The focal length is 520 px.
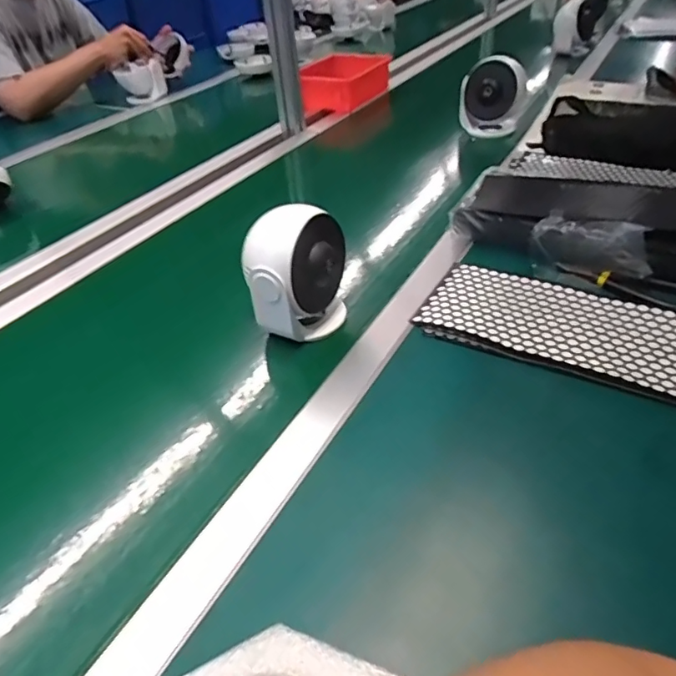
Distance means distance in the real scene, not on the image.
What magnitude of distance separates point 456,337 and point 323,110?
0.92 m

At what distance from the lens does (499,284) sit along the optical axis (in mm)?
611

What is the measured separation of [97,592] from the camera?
375 millimetres

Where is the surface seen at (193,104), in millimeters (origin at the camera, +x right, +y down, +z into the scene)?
(-424, -684, 1530)

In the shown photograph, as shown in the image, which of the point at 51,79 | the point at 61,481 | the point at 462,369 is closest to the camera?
the point at 462,369

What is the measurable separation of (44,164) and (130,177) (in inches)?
9.22

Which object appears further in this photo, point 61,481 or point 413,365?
point 61,481

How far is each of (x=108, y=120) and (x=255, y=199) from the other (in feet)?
2.06

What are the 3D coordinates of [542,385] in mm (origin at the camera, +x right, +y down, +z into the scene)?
(199, 47, 508)

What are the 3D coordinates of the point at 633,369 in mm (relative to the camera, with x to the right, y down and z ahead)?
(278, 29, 491)

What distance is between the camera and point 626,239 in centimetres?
57.3

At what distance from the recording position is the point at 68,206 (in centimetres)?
157.9

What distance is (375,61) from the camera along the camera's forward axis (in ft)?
4.10

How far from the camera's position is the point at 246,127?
1.63 meters

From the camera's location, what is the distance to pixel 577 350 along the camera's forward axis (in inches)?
20.30

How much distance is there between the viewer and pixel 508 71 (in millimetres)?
957

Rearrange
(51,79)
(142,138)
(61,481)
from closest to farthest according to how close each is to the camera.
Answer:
(61,481), (51,79), (142,138)

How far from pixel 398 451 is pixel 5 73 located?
4.514 feet

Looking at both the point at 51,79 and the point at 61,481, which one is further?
the point at 51,79

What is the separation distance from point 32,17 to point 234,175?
2.949 ft

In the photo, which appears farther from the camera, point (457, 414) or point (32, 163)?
point (32, 163)

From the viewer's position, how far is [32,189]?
1.52m

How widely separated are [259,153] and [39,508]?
2.637 feet
